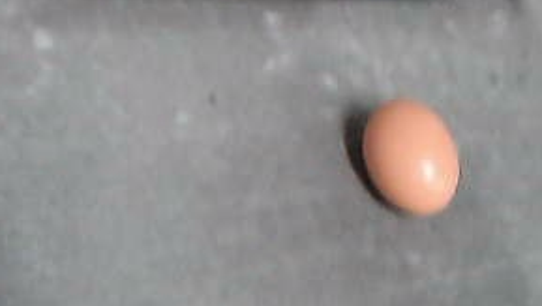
Determine the physical width of the egg at pixel column 409, row 147. [centimeters] Leave out the unit.
4.9
What's the distance from my viewpoint to the egg at pixel column 409, row 147? [centimeters] Leave out the unit.
41.5
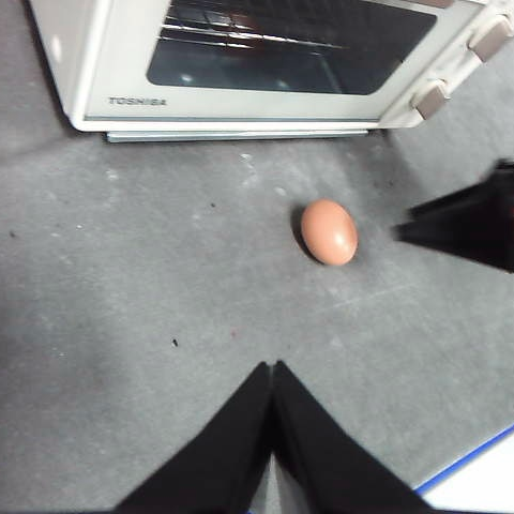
What's the distance from my viewpoint to the cream TOSHIBA toaster oven? [centimeters] Leave out the unit.
31.7
